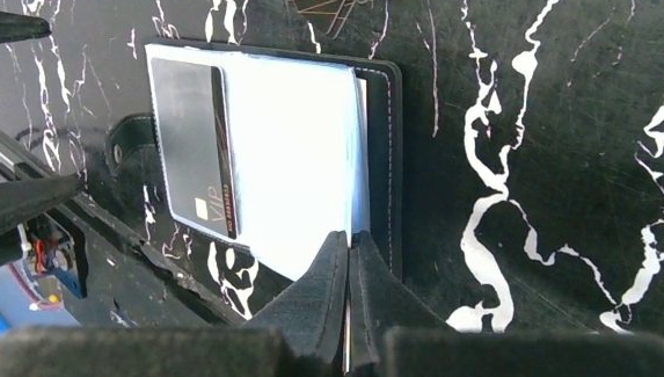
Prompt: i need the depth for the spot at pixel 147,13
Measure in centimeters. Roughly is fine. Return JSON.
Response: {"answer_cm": 26}

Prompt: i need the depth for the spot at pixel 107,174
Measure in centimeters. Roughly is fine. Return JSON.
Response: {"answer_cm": 35}

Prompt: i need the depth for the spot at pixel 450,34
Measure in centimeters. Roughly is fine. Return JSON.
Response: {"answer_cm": 16}

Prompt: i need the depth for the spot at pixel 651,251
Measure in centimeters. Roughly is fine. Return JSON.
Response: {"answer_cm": 14}

